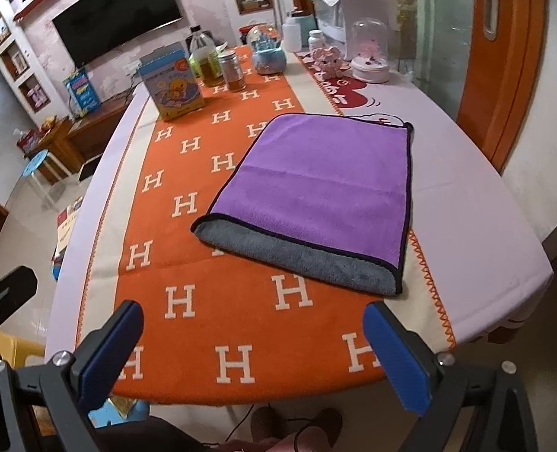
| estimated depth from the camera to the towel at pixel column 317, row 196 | 393 mm |
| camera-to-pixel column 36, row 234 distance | 1634 mm |
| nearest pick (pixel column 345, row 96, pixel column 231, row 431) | pixel column 345, row 96 |
